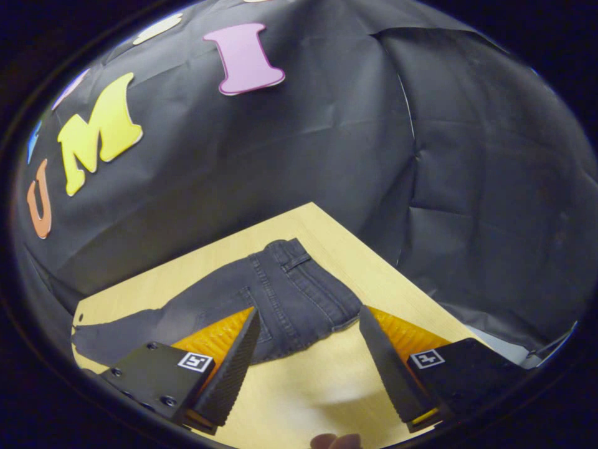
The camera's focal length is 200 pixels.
nearest to cam (the point at (360, 222)|the waist at (297, 283)):
The waist at (297, 283).
the point at (458, 209) vs the point at (455, 328) depth delta:
40.8 cm.
range delta the point at (245, 236) minus the point at (390, 351):
42.7 cm.
farthest of the point at (413, 193) and the point at (199, 184):
The point at (413, 193).
